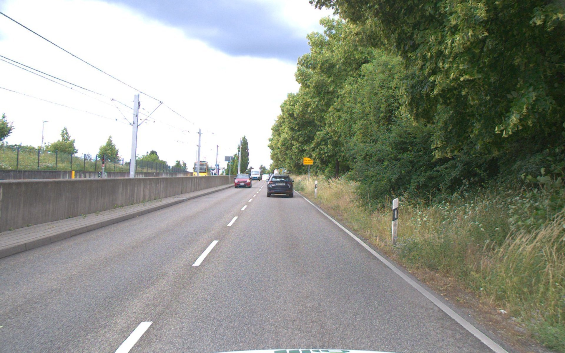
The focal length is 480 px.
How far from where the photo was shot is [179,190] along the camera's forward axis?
28.8 metres

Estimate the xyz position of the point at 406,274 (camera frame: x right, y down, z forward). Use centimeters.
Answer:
(191, 154, 761)

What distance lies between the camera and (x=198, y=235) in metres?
11.8

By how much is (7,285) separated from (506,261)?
6948mm

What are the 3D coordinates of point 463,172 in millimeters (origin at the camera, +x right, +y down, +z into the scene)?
(5395, -30, 14490)

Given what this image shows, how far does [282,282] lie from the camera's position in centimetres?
688

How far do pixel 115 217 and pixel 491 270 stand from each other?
38.0 ft

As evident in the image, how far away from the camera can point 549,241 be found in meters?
7.11

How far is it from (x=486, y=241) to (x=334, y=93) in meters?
15.3

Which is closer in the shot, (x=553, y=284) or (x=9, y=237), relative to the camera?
(x=553, y=284)

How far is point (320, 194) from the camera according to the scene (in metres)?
31.3

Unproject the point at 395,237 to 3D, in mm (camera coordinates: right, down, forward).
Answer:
(2460, 1389, 10779)

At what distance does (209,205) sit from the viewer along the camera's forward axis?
74.5 feet

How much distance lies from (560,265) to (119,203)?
49.7 ft

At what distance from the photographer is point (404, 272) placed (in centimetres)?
772

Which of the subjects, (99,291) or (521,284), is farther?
(99,291)

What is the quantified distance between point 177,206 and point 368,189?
948cm

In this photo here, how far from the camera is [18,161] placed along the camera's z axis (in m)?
30.0

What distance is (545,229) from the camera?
6.85 metres

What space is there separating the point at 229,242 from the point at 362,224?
5.07 meters

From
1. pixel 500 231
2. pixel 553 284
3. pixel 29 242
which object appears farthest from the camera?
pixel 29 242

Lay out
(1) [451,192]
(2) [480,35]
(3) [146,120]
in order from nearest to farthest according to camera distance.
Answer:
(2) [480,35] → (1) [451,192] → (3) [146,120]
